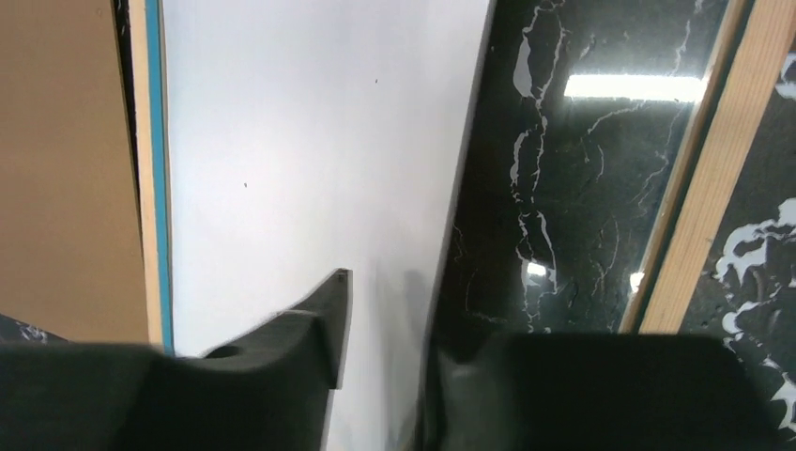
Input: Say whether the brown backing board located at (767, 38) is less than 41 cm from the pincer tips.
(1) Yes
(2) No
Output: 1
